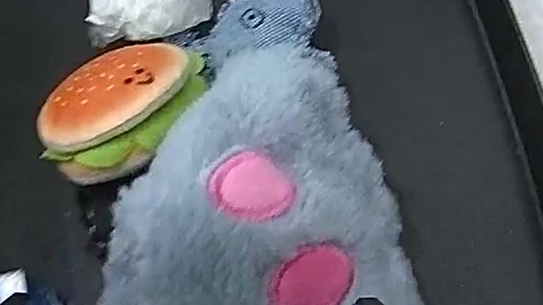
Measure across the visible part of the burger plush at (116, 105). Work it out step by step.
Real span ~ 5.7 cm
Edge pixels: (62, 174), (166, 44)
Apparent span = sqrt((166 - 62)**2 + (174 - 44)**2) = 166 px
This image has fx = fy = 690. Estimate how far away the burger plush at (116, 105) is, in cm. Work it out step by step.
Depth = focal length * real span / apparent span = 690 * 5.7 / 166 = 23.7 cm
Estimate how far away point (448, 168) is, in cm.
21.8
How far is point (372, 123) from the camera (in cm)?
23.3
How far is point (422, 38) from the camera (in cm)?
24.0
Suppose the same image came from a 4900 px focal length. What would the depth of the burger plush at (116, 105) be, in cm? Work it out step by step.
Depth = focal length * real span / apparent span = 4900 * 5.7 / 166 = 168.3 cm
